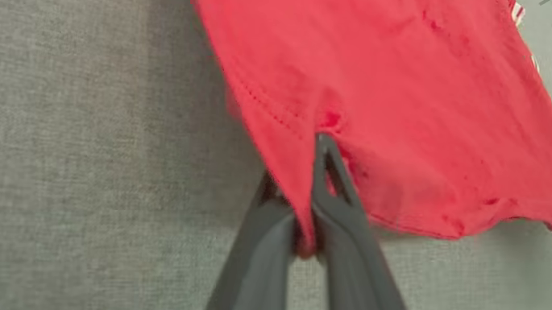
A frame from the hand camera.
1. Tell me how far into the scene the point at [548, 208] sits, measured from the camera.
In this image, the depth of the point at [548, 208] is roughly 24.7 cm.
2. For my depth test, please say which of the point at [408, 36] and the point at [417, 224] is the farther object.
Between the point at [417, 224] and the point at [408, 36], the one that lies farther from the camera is the point at [408, 36].
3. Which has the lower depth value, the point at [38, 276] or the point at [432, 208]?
Measured from the camera, the closer of the point at [38, 276] and the point at [432, 208] is the point at [38, 276].
